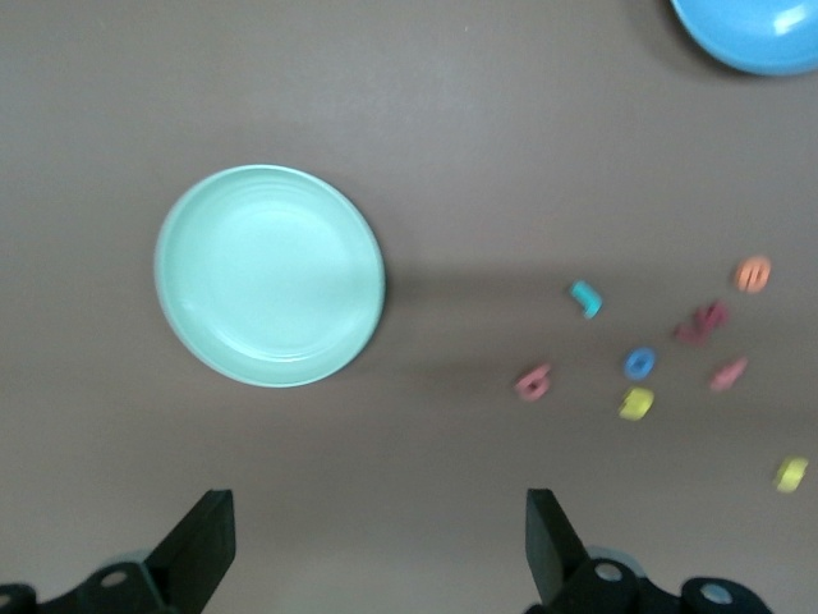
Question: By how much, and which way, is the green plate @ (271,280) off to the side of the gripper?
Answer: 11.8 cm to the left

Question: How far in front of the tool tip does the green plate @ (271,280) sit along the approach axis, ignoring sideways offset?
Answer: 29.2 cm

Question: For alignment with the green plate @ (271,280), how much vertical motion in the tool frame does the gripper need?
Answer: 6.6 cm up

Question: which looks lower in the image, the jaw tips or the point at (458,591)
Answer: the point at (458,591)

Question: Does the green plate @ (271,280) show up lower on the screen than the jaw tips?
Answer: no

